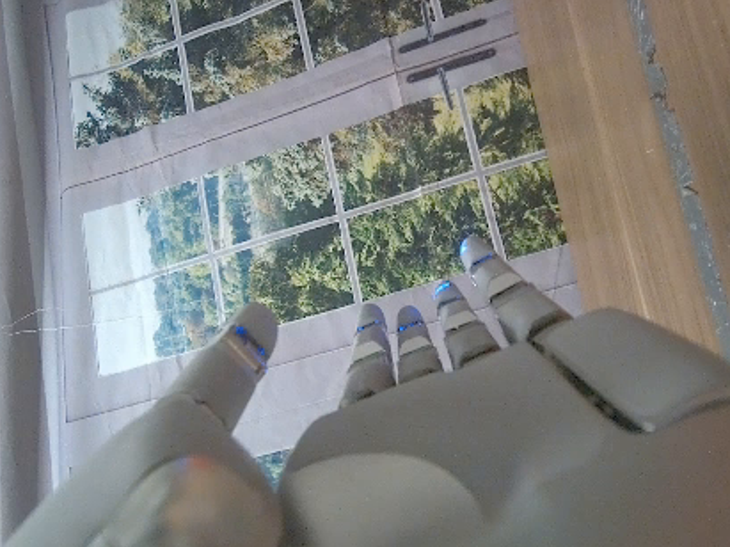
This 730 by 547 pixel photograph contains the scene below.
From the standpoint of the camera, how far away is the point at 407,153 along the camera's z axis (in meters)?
0.563

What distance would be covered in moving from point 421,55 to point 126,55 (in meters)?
0.492

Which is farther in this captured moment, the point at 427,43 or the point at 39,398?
the point at 39,398

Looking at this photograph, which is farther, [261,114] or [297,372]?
[261,114]

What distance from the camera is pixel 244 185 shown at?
61.7cm

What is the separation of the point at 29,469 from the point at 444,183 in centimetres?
70.5

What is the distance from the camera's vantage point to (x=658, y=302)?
0.968ft

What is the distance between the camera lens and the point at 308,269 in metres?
0.575

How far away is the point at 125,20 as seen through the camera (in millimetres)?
720

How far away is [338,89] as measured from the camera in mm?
601

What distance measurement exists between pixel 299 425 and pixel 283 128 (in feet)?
1.298

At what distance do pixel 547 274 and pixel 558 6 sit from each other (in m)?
0.275

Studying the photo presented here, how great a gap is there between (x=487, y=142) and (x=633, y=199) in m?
0.262

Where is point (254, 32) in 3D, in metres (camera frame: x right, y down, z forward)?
(-0.168, -0.347, 0.652)

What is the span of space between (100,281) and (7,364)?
0.166m

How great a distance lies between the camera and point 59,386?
637 mm

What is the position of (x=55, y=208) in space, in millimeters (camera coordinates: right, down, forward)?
(-486, -94, 690)

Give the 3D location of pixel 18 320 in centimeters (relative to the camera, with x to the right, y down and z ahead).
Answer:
(-51.5, 6.6, 65.5)

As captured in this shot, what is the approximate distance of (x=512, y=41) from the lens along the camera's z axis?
0.544 meters

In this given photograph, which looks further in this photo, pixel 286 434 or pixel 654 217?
pixel 286 434

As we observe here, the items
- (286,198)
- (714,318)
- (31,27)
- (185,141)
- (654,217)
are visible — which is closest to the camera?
(714,318)

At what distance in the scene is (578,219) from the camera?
0.439 meters

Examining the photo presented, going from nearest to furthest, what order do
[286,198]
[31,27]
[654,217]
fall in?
[654,217]
[286,198]
[31,27]
